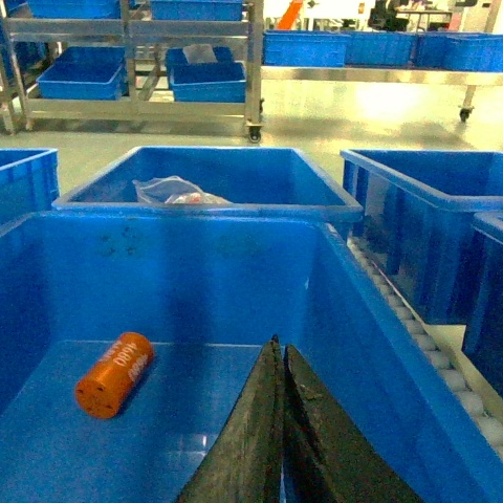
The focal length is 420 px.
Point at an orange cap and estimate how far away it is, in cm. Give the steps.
Pixel: (114, 374)
Edge pixels: (86, 411), (148, 340)
Span in the image = √((148 - 86)² + (411 - 340)²) = 94 px
Real span ≈ 9.3 cm
Depth = focal length · real span / span in the image = 420 · 9.3 / 94 = 41.6 cm
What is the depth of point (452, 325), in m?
0.60
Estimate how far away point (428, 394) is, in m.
0.20
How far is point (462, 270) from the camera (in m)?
0.51
